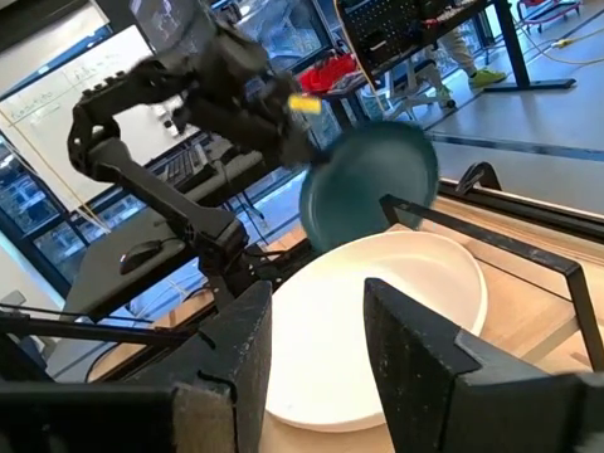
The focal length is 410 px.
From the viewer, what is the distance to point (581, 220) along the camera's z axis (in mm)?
494

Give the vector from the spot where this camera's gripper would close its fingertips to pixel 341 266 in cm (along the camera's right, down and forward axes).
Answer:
(3.0, 1.7, 26.3)

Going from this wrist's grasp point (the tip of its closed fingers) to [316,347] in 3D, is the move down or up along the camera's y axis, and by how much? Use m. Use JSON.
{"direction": "down", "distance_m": 0.072}

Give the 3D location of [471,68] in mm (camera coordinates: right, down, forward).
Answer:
(1456, -1365, 3600)

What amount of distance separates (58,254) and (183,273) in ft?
9.53

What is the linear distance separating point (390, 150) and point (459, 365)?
0.46 metres

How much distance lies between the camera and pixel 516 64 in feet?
10.53

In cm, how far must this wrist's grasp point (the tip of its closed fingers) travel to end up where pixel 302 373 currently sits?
19.8

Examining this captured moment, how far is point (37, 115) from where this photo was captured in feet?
9.82

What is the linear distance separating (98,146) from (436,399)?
68.6 cm

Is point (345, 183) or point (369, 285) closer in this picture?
point (369, 285)

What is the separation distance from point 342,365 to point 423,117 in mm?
3646

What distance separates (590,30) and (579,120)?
1.48 metres

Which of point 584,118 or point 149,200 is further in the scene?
point 584,118

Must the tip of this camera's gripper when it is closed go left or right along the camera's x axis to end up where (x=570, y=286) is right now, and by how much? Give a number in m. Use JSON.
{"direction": "right", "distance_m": 0.141}

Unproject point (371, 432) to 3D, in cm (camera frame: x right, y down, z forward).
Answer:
(4.0, 11.9, 23.8)

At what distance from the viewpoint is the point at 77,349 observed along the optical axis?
271.4cm

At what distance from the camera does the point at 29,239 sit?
323.3cm

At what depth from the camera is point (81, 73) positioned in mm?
2981

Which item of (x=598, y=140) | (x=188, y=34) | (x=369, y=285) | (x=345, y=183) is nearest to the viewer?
(x=369, y=285)

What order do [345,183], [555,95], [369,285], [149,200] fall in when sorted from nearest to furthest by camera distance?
[369,285] < [345,183] < [149,200] < [555,95]

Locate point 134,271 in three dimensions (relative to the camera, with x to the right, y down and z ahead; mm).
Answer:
(-417, 111, 991)

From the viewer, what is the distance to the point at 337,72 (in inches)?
104.83

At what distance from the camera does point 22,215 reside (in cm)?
318.0

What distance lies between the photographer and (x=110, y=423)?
3.5 cm

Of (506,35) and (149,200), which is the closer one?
(149,200)

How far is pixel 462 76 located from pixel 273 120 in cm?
367.9
